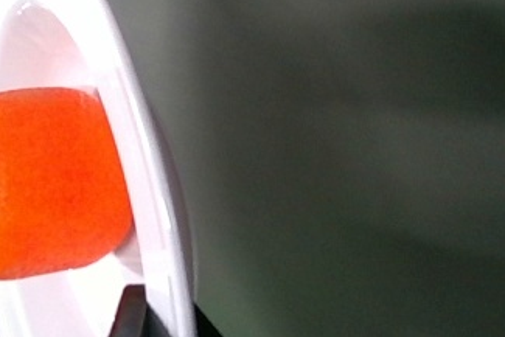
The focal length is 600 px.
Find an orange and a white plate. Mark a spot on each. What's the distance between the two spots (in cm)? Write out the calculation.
Orange: pixel (36, 185), depth ≈ 18.1 cm
White plate: pixel (39, 28), depth ≈ 22.1 cm
Difference across the image ≈ 5.4 cm
Depth difference = 22.1 - 18.1 = 4.0 cm
Straight-line distance = sqrt(difference across the image^2 + depth difference^2) = sqrt(5.4^2 + 4.0^2) = 6.7 cm
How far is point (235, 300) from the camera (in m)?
0.317
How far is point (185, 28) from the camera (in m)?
0.272
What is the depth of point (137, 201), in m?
0.129
